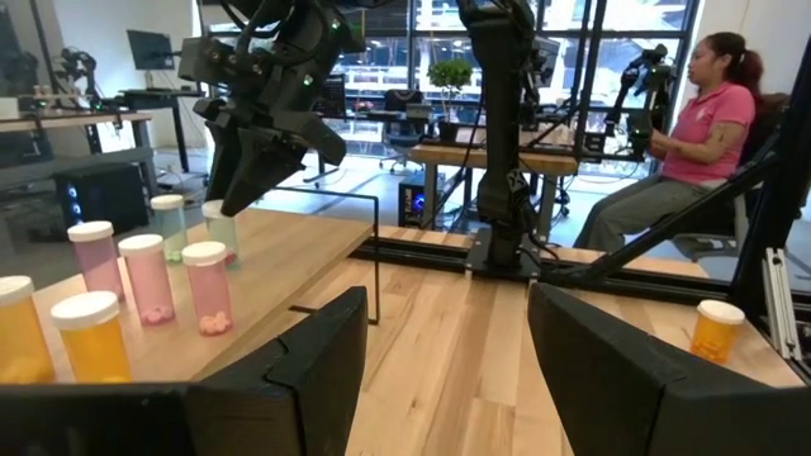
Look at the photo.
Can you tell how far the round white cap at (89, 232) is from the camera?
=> 300 mm
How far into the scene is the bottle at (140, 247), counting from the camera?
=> 279 mm
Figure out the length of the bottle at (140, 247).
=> 66 mm
